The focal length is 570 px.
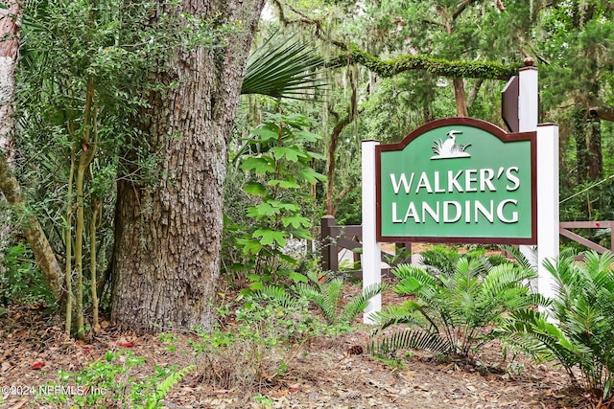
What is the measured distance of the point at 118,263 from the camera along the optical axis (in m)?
4.56

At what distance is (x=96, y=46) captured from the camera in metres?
3.57

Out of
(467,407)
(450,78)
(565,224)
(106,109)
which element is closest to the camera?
(467,407)

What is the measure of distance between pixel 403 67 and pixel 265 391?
970 centimetres

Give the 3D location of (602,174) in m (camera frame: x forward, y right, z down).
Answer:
(15.98, 8.28, -0.83)

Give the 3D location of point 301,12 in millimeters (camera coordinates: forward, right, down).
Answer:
(10945, -101, -3688)

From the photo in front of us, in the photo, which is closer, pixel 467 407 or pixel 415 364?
pixel 467 407

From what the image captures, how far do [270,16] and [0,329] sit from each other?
8190 millimetres

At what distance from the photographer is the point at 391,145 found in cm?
577

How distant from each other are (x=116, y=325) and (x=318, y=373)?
1.75m

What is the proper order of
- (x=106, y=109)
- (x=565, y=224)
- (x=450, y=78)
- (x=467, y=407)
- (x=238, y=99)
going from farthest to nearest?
(x=450, y=78)
(x=565, y=224)
(x=238, y=99)
(x=106, y=109)
(x=467, y=407)

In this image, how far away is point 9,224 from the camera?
13.2 feet

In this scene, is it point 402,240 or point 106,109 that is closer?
point 106,109

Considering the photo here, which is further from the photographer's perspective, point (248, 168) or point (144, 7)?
point (248, 168)

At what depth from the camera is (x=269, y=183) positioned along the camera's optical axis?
5.69 metres

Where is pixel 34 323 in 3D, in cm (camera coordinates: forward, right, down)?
(451, -216, 94)

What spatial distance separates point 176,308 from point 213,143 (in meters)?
1.37

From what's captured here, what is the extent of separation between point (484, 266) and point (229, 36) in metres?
2.96

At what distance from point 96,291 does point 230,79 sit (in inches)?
81.3

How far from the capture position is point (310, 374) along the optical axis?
3738 mm

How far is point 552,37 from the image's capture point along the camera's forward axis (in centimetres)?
1562

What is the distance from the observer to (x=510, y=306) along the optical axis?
403 centimetres

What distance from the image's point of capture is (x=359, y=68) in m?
11.7
